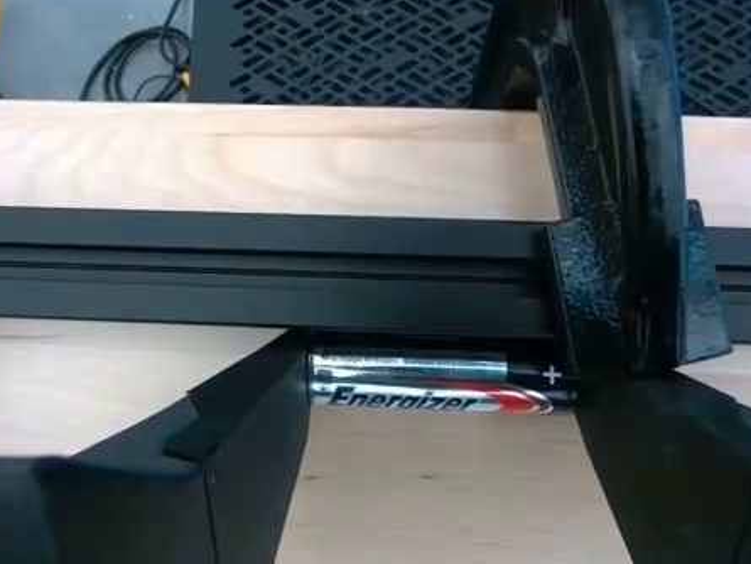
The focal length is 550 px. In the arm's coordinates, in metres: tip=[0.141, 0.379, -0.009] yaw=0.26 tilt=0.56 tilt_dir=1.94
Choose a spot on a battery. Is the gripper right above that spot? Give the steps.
Battery: at (434, 384)
Where the gripper would land: (447, 360)
Error right in the picture ~ -0.002 m
Error up in the picture ~ -0.005 m
Picture right, in the arm's axes = (cos(yaw), sin(yaw)) = (cos(0.26), sin(0.26)) = (0.966, 0.257)
Picture up, in the arm's axes = (-sin(yaw), cos(yaw)) = (-0.257, 0.966)
Move = error right * picture right + error up * picture up = -0.002 * (0.966, 0.257) + (-0.005) * (-0.257, 0.966) = (-0.001, -0.005) m
Goal = tip + move = (0.141, 0.379) + (-0.001, -0.005) = (0.140, 0.374) m
Distance to move = sqrt((-0.001)**2 + (-0.005)**2) = 0.005 m
Lined up (within 0.02 m)? 0.005 < 0.02, so yes
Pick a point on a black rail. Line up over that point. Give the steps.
Black rail: at (191, 269)
Where the gripper would land: (447, 360)
Error right in the picture ~ -0.039 m
Error up in the picture ~ 0.012 m
Picture right, in the arm's axes = (cos(yaw), sin(yaw)) = (cos(0.26), sin(0.26)) = (0.966, 0.257)
Picture up, in the arm's axes = (-sin(yaw), cos(yaw)) = (-0.257, 0.966)
Move = error right * picture right + error up * picture up = -0.039 * (0.966, 0.257) + 0.012 * (-0.257, 0.966) = (-0.041, 0.002) m
Goal = tip + move = (0.141, 0.379) + (-0.041, 0.002) = (0.100, 0.381) m
Distance to move = sqrt((-0.041)**2 + 0.002**2) = 0.041 m
Lined up before moving (within 0.02 m)? 0.041 >= 0.02, so no
